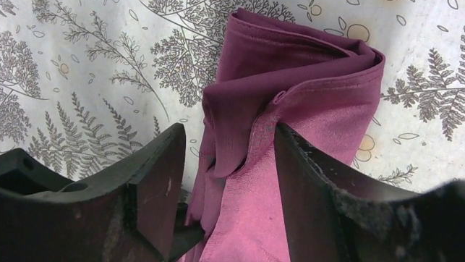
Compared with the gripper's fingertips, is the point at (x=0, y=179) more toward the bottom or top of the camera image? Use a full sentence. The point at (x=0, y=179) is closer to the bottom edge than the gripper's fingertips.
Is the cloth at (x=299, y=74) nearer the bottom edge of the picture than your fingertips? No.
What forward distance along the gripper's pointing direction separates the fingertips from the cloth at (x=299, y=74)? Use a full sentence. Along where the gripper points, the separation between its tips and the cloth at (x=299, y=74) is 16mm.
